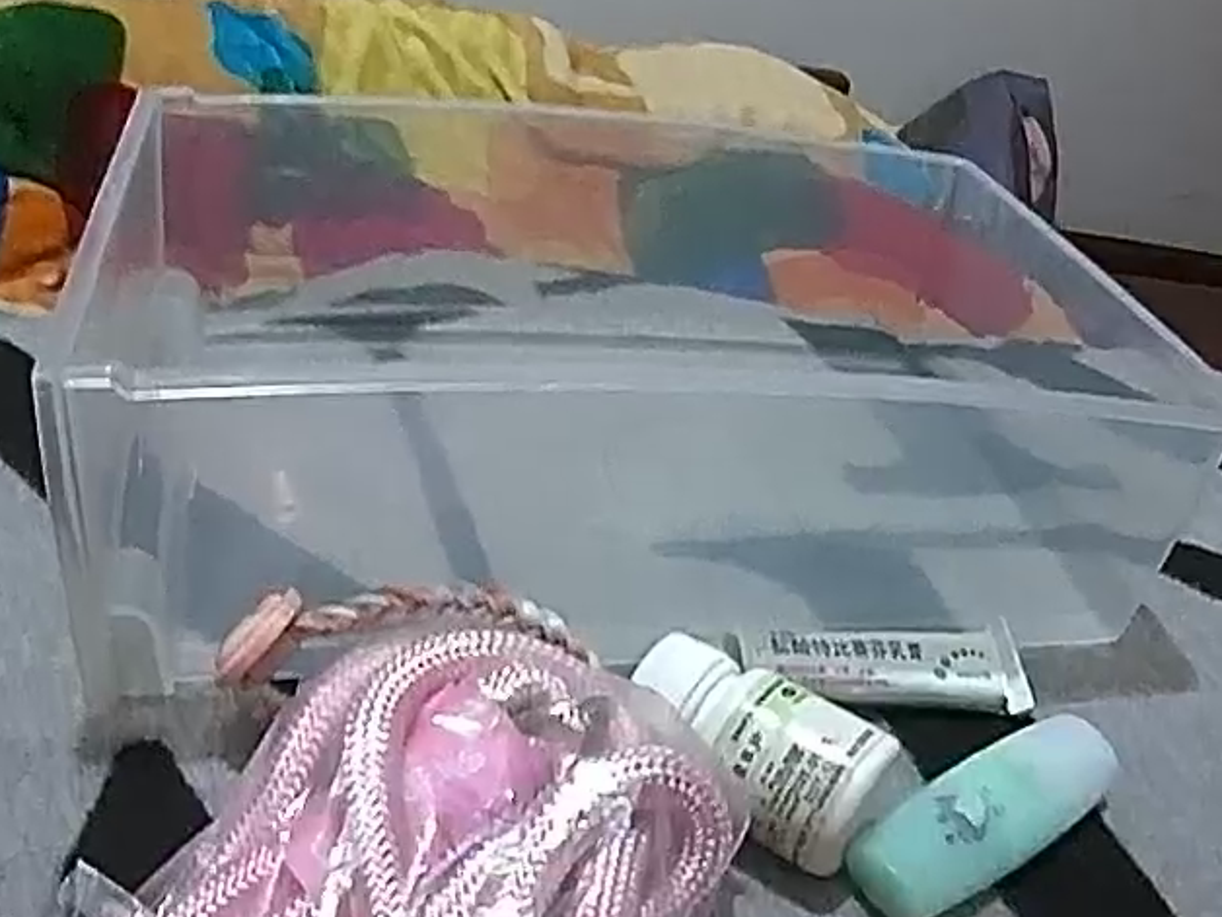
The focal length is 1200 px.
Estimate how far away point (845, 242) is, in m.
0.366
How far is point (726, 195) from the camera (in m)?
0.345
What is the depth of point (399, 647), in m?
0.202
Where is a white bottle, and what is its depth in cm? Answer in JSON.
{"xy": [814, 771], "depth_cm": 20.6}
